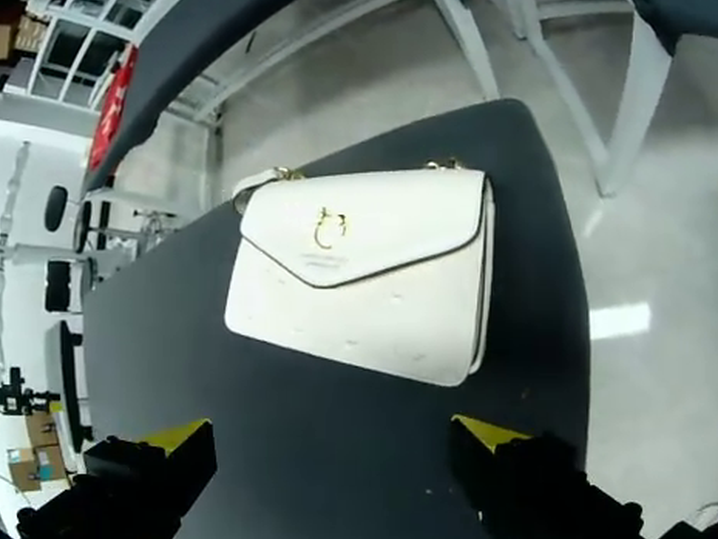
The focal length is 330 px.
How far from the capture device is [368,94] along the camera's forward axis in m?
1.280

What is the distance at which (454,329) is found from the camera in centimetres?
17.3

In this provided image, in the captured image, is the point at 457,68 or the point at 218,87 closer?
the point at 457,68

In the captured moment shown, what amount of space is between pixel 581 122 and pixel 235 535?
4.270ft

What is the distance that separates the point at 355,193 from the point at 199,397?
1.124ft

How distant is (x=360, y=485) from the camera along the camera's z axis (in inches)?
9.68

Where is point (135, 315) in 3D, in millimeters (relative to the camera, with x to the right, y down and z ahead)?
(-425, 80, 514)

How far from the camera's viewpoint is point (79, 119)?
2290 millimetres

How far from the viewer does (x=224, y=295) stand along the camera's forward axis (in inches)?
14.44

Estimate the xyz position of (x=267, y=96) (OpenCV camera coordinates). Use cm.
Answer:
(-49.1, -99.9, 163.2)

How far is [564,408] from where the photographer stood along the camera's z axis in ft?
0.589

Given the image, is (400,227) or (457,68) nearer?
(400,227)

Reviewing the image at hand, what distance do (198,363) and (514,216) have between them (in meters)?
0.398

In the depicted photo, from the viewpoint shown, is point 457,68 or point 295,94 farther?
point 295,94

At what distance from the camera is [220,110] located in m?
1.885

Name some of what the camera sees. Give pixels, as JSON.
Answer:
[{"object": "gold clasp", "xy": [321, 221]}]

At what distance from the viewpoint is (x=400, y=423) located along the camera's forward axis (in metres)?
0.239

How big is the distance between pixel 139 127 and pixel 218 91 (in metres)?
1.030
